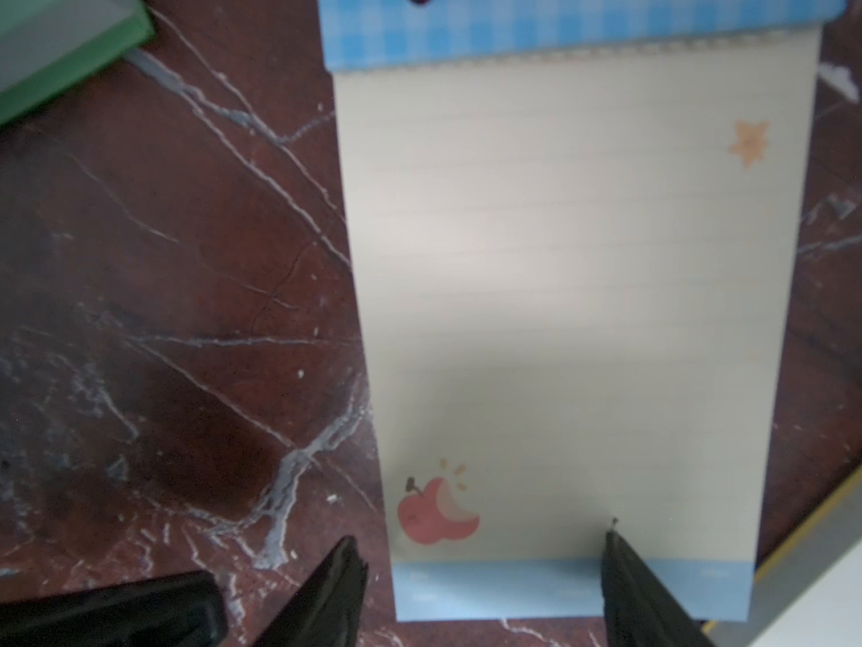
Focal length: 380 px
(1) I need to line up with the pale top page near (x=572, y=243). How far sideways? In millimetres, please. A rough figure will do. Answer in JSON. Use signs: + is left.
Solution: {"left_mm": -19}
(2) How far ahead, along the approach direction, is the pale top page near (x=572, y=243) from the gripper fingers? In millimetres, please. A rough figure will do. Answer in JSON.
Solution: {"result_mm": 17}
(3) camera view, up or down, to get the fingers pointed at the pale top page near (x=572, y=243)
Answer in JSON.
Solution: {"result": "up"}
